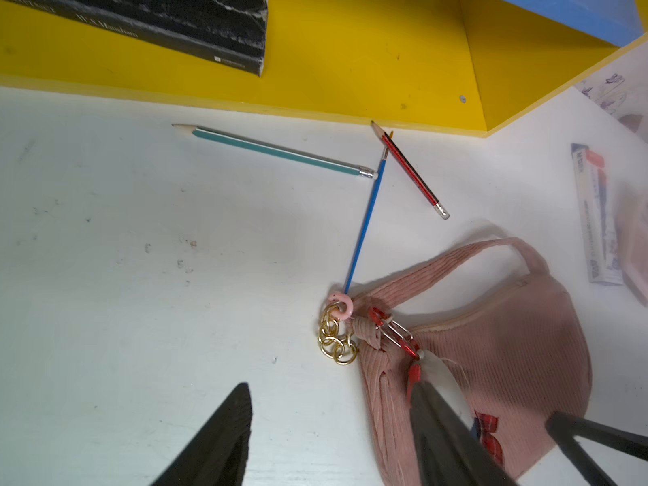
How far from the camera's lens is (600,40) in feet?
0.69

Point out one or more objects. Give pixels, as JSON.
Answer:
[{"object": "gold chain", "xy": [337, 340]}]

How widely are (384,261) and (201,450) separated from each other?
20.0 cm

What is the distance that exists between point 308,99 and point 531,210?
0.30m

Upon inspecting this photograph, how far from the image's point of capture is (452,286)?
0.27m

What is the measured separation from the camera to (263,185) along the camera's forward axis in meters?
0.22

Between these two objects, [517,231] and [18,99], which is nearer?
[18,99]

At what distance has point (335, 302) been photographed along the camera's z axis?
0.728 feet

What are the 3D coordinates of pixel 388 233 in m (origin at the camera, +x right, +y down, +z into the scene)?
(0.061, -0.009, 0.252)

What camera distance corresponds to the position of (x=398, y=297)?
0.790 ft

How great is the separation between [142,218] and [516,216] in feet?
1.25

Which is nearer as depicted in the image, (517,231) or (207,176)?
(207,176)

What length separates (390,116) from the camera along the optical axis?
0.27 metres

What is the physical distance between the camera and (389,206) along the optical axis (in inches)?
10.15

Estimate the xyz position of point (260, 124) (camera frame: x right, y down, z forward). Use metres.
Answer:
(-0.053, -0.093, 0.229)

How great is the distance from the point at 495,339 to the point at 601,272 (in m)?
0.22

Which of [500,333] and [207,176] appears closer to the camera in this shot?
[207,176]

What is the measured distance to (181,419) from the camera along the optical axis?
6.99 inches
